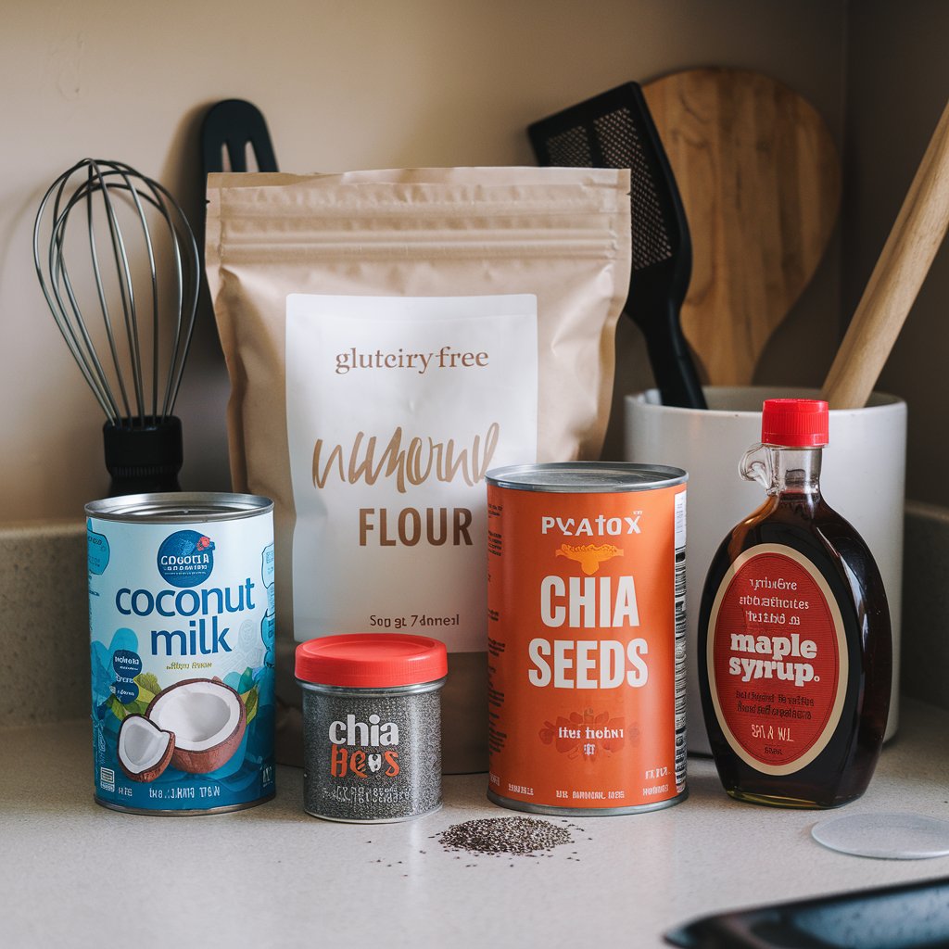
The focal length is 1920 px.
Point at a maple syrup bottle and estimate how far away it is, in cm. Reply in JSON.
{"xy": [792, 632], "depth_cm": 69.4}
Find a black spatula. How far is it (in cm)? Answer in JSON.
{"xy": [653, 222], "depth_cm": 81.5}
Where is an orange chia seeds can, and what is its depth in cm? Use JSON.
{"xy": [586, 638], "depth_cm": 68.9}
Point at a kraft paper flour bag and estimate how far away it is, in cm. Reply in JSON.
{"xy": [410, 386], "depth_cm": 74.3}
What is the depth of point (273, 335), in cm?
74.5
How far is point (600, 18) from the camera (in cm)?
86.0
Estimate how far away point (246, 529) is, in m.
0.695
